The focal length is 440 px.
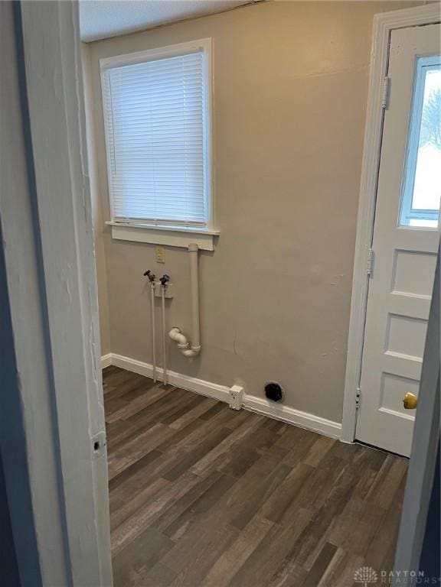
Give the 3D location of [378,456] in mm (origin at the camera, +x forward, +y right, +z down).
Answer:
(2471, 892, 922)

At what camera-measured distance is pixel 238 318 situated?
2902 mm

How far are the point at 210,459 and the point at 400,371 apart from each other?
1.16 m

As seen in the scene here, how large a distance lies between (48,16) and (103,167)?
2.86 m

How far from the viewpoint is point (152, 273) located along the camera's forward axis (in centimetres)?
328

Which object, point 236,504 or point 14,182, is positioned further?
point 236,504

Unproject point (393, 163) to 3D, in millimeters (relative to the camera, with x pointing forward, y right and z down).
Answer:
(2176, 858, -645)

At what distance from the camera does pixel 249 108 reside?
2.53 metres

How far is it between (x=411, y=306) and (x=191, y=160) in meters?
1.62

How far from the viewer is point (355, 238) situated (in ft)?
7.72

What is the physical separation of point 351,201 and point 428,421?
1862 millimetres

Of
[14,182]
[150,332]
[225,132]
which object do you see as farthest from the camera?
[150,332]

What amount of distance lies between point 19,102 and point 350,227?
204 cm

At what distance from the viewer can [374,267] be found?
2.34 m

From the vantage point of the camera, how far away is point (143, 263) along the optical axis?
10.9 ft

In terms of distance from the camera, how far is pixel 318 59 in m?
2.26

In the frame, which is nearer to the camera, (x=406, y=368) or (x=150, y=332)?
(x=406, y=368)

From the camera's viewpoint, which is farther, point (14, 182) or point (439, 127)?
point (439, 127)

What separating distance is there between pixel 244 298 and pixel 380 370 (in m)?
0.93

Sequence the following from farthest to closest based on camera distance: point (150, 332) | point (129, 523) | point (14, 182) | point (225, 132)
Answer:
point (150, 332)
point (225, 132)
point (129, 523)
point (14, 182)

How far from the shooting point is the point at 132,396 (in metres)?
3.18

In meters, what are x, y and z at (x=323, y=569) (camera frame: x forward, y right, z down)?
(1.76, 0.41, 1.11)

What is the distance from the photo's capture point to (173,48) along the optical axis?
107 inches
